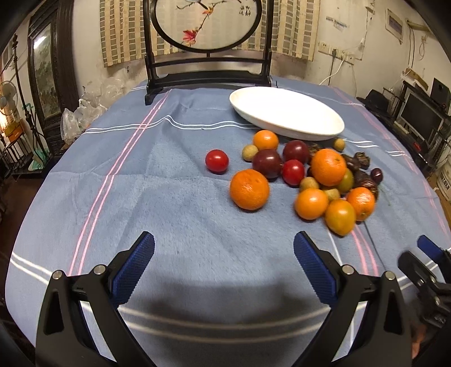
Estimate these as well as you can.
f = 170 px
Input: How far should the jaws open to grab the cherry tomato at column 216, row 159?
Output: Close to 2.9 cm.
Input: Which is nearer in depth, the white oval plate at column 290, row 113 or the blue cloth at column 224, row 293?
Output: The blue cloth.
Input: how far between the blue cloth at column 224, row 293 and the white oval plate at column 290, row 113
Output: Best guess: 37.7 cm.
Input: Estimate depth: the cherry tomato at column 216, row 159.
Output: I'd estimate 21.3 cm.
